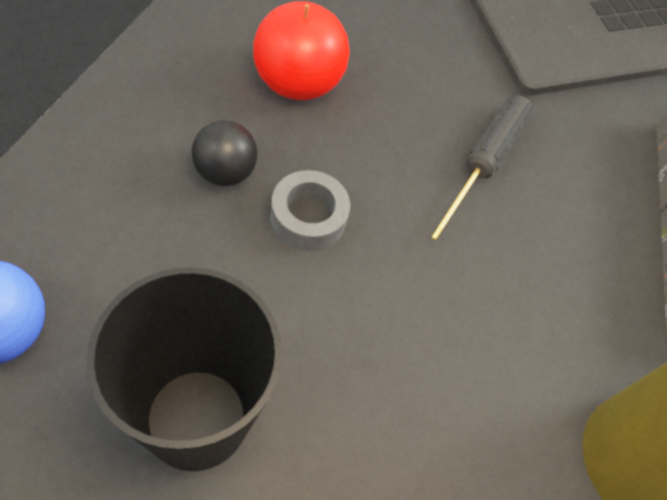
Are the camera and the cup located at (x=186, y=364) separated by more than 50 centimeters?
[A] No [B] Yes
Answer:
A
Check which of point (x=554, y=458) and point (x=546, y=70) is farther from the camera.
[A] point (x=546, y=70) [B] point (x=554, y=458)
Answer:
A
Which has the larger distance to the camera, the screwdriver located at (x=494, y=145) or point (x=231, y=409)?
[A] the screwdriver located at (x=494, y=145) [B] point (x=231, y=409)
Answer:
A
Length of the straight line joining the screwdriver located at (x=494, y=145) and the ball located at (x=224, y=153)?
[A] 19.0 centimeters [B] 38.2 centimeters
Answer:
A
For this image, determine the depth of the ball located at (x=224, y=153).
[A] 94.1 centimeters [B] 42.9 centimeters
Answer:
B
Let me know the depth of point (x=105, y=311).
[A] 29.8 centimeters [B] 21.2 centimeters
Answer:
A
